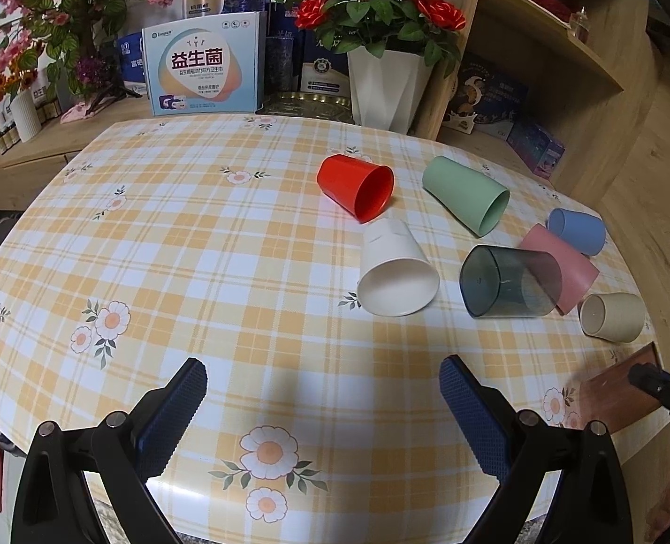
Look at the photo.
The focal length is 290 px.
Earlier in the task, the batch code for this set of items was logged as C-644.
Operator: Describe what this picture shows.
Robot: An open black gripper faces a table with a yellow-and-white checked floral cover, where several coloured cups lie on their sides, with boxes and flowers behind.
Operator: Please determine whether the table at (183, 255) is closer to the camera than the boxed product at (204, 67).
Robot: Yes.
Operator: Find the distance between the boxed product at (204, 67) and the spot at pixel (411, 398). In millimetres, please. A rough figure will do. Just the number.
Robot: 665
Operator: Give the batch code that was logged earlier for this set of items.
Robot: The logged batch code was C-644.
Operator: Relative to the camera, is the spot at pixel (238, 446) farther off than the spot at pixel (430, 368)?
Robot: No.
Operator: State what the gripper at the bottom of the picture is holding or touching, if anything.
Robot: The gripper is open with nothing between its two fingers.
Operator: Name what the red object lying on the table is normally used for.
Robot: Holding drinks
